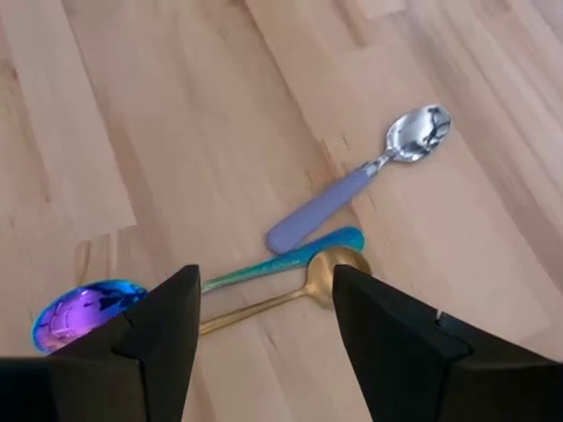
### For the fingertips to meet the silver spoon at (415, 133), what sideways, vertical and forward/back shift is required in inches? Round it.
5 inches right, then 1 inch up, then 7 inches forward.

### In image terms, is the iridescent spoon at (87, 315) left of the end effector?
Yep.

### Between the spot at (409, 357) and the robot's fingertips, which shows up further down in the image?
The spot at (409, 357) is further down in the image.

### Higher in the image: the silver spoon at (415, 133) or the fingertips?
The silver spoon at (415, 133) is higher in the image.

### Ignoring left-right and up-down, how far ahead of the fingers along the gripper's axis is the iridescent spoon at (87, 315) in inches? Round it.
3 inches.

